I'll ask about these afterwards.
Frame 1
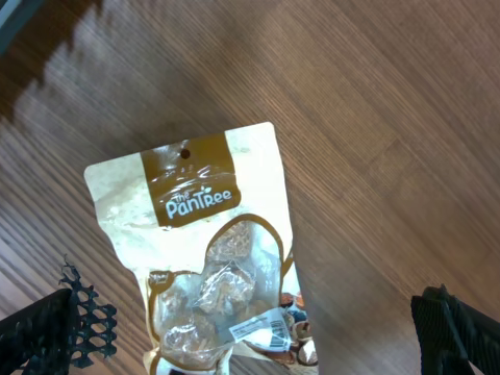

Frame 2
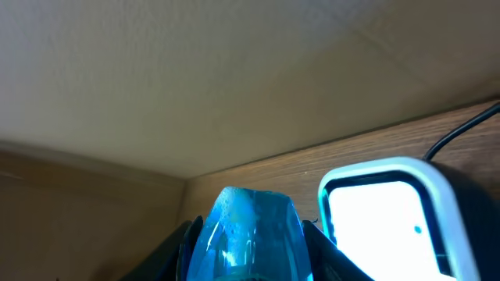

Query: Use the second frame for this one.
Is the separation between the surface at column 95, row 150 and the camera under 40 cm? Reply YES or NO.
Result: NO
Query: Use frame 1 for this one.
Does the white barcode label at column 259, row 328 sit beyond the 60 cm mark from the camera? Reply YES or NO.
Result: NO
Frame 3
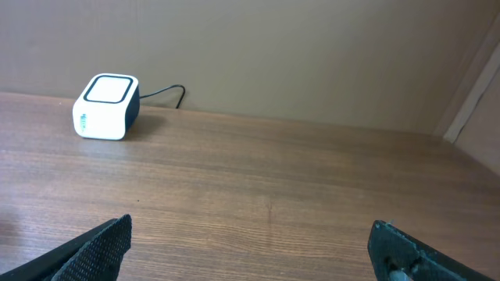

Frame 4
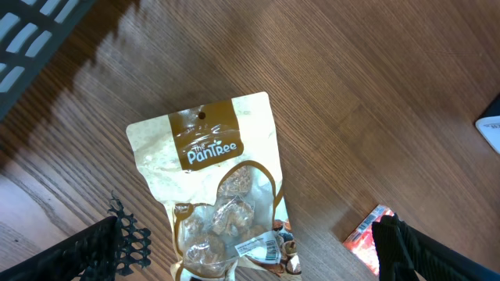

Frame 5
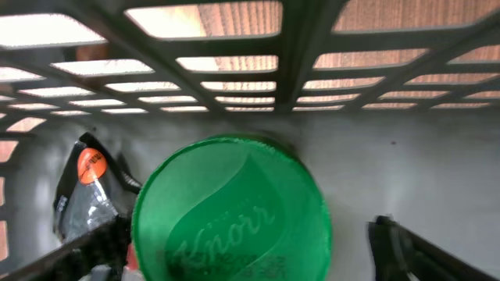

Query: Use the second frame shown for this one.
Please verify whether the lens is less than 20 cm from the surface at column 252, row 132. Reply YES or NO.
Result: NO
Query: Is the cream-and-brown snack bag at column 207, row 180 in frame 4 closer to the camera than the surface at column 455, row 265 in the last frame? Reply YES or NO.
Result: NO
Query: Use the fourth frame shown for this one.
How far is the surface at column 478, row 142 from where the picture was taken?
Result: 36.6 cm
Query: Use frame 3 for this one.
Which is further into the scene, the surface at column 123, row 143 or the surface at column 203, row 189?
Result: The surface at column 123, row 143
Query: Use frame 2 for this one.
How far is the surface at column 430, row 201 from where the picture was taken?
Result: 12.9 cm
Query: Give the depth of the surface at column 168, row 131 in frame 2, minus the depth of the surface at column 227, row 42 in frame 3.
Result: -13.8 cm
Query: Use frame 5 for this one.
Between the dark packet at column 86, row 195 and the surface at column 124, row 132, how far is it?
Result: 4.6 cm
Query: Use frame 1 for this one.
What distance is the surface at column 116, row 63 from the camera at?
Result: 26.8 cm
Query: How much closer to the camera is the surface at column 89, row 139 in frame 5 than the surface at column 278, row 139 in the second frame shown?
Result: 20.5 cm
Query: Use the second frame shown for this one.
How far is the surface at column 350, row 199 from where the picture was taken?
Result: 17.1 cm
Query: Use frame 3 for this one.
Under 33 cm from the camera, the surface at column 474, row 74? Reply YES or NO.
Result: NO
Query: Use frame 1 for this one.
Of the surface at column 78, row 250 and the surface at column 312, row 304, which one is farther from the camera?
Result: The surface at column 312, row 304
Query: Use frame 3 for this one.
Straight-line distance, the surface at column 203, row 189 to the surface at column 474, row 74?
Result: 65.7 cm
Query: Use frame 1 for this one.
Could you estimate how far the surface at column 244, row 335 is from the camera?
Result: 26.8 cm
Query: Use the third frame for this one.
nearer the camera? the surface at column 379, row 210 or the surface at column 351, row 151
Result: The surface at column 379, row 210
